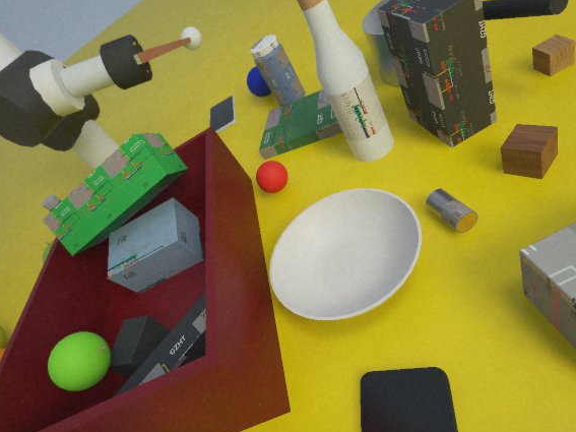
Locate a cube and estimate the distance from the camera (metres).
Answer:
[529,150], 0.372 metres

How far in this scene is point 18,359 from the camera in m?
0.432

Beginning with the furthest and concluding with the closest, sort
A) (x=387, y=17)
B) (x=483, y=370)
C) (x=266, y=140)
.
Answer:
(x=266, y=140) > (x=387, y=17) > (x=483, y=370)

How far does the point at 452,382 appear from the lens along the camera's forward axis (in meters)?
0.303

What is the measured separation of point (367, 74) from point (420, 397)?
0.361 metres

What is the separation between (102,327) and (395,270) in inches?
17.95

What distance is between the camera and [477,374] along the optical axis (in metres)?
0.298

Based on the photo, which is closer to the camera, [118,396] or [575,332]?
[575,332]

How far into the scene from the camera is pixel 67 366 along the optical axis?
1.279 feet

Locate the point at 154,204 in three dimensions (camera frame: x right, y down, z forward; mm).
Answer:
(-230, -19, 639)

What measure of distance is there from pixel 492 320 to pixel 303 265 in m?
0.204

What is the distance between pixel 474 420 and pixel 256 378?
6.85 inches

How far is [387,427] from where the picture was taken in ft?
0.970

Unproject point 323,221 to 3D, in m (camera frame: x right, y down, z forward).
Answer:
(0.044, 0.007, 0.465)

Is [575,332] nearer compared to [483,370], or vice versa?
[575,332]

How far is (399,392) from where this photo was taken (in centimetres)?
30.8

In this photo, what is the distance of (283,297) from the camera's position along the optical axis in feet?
1.297

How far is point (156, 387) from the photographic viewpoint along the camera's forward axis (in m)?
0.287

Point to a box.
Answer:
[135,344]
